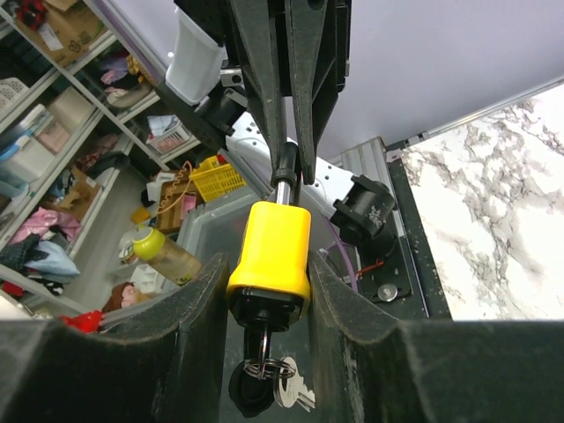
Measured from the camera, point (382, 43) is 0.61 m away.
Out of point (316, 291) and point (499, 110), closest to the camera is point (316, 291).
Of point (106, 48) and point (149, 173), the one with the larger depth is point (149, 173).
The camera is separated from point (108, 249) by 2.44 m.
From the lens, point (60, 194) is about 1.92 m away.
